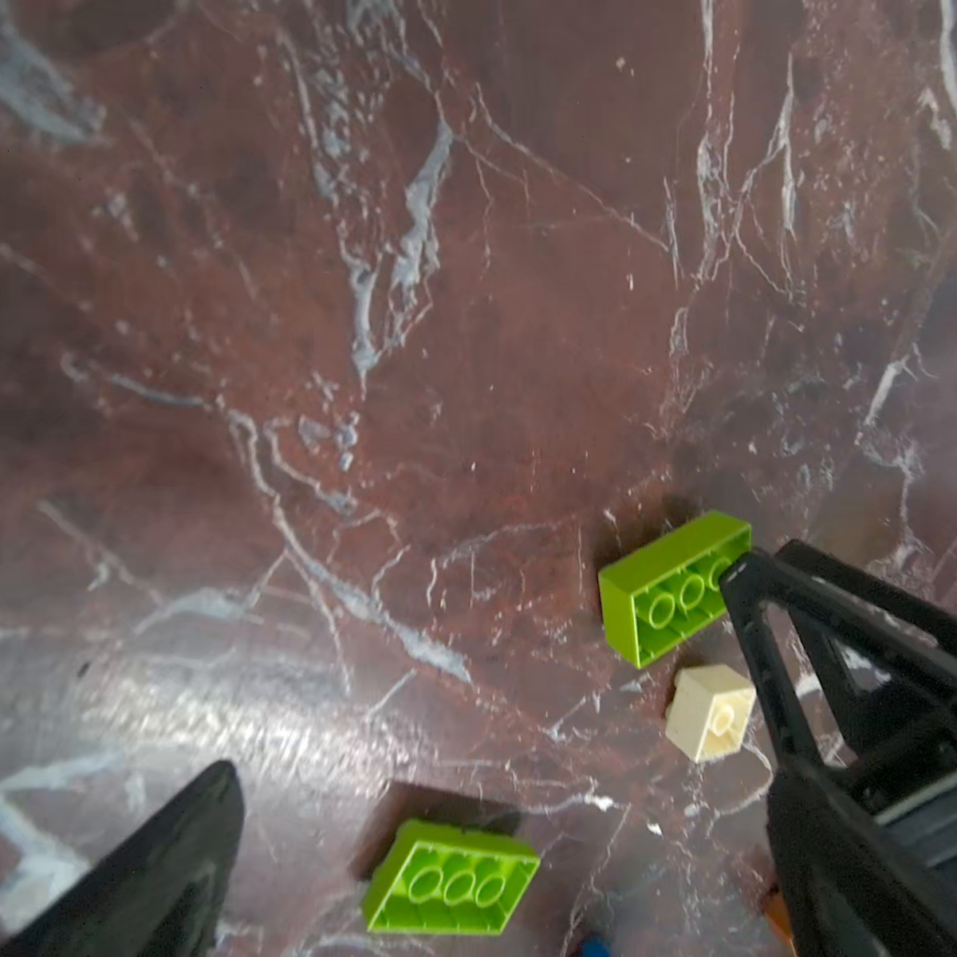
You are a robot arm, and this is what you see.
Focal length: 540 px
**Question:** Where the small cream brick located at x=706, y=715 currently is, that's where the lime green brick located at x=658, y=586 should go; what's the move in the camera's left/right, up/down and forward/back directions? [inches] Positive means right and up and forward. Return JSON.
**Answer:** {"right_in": 1.2, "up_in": -2.3, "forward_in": 1.2}

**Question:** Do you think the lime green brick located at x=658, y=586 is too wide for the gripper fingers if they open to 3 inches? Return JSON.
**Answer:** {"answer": false}

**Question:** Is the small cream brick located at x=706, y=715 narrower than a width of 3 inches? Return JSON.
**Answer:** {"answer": true}

